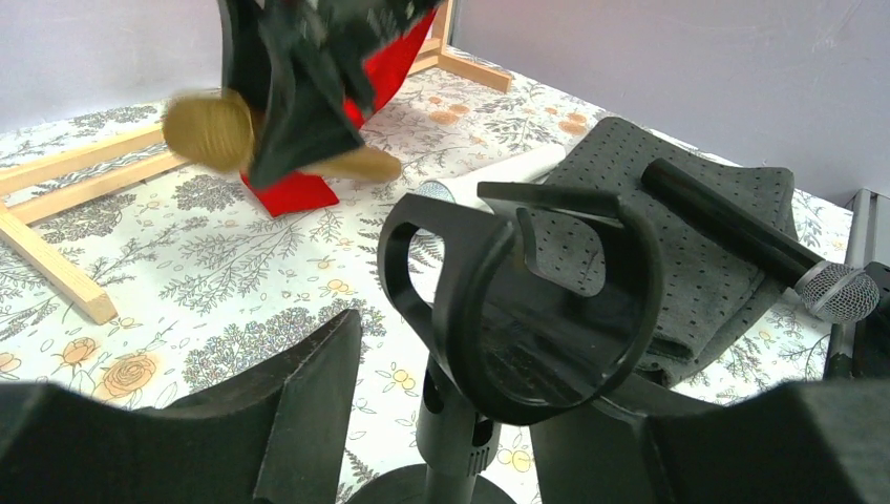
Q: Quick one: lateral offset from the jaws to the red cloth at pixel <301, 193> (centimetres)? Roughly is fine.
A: Left: 13 cm.
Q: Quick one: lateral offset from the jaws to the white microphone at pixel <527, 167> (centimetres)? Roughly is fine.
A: Right: 9 cm.
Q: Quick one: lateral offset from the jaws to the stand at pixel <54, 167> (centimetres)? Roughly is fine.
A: Left: 30 cm.
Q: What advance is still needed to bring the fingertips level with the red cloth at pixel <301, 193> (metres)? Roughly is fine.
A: Approx. 0.23 m.
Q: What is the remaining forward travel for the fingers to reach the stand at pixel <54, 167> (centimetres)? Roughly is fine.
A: Approx. 19 cm.
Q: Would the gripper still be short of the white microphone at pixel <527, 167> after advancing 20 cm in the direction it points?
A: Yep.
